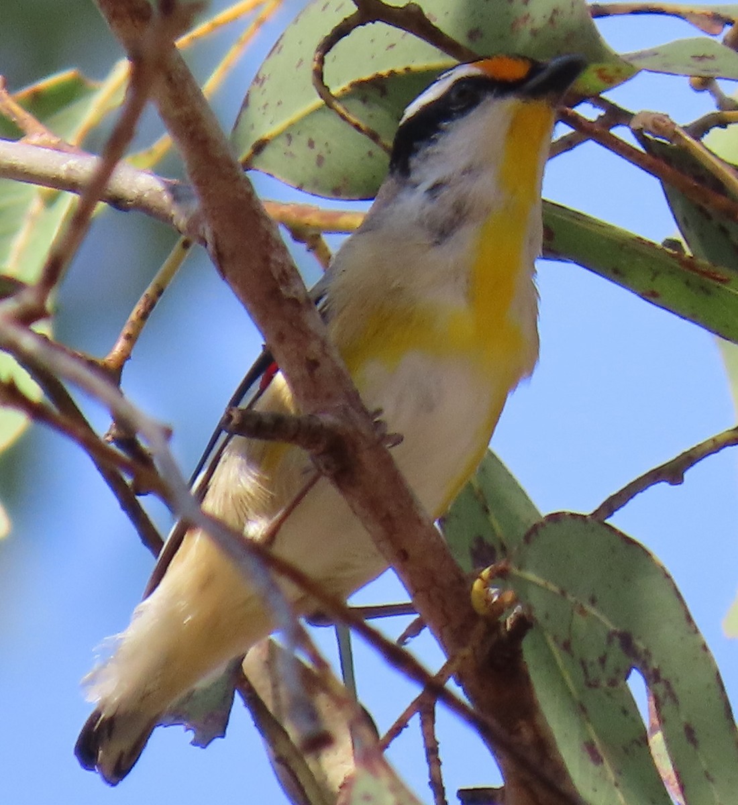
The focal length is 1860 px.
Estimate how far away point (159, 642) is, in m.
0.230
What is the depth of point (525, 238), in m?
0.216
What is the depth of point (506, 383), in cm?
21.3
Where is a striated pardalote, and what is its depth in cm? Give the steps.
Location: (402, 365)
Endpoints: (115, 782), (571, 56)
Size in pixels = sqrt((571 - 115)^2 + (782 - 56)^2) = 857 px
Physical size: about 10.0 cm
Distance = focal length * physical size / size in pixels = 1860 * 10.0 / 857 = 21.7 cm
